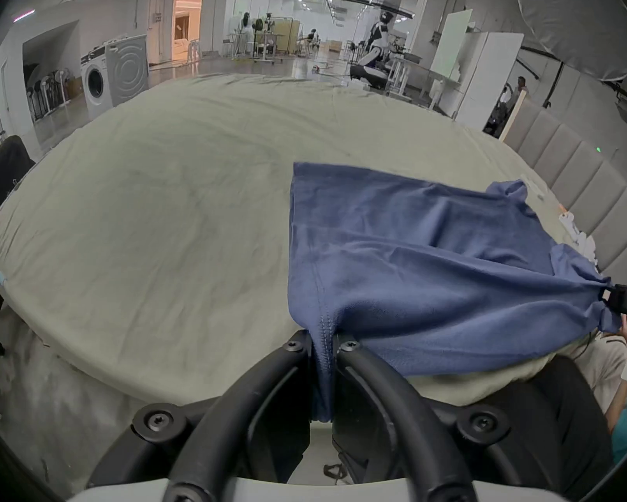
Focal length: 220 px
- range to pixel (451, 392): 15cm.
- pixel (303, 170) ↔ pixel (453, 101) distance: 415cm.
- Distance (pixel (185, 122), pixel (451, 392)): 63cm.
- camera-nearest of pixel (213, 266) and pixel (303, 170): Pixel (213, 266).
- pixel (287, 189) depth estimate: 28cm.
